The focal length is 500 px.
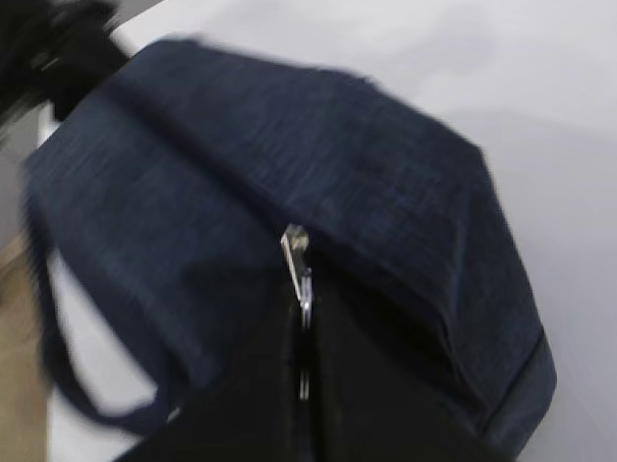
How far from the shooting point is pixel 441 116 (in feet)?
1.310

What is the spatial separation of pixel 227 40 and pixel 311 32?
109 millimetres

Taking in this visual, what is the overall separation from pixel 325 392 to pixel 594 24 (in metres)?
0.426

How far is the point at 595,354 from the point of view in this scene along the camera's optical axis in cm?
26.8

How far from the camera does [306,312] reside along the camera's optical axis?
0.344 ft

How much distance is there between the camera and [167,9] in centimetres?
67.6

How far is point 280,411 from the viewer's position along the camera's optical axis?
70 millimetres

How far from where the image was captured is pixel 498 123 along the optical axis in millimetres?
374

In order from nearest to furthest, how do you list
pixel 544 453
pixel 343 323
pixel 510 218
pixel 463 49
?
pixel 343 323 → pixel 544 453 → pixel 510 218 → pixel 463 49

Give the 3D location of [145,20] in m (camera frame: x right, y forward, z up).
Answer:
(-0.225, 0.683, 0.289)

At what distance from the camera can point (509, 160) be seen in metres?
0.353

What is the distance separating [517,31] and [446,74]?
6.8cm

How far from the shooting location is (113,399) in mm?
372

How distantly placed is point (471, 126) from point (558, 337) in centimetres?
17.3

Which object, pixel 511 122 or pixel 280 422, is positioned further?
pixel 511 122

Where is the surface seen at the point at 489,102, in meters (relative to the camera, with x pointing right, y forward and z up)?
(0.141, 0.389, 0.101)

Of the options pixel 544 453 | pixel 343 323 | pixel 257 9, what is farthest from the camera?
pixel 257 9

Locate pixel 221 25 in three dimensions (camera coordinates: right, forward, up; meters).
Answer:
(-0.105, 0.599, 0.248)

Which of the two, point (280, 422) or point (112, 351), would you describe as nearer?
point (280, 422)

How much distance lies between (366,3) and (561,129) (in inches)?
10.50

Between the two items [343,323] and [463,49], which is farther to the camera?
[463,49]

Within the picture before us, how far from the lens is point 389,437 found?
0.209ft

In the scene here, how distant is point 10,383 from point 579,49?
165.9 centimetres
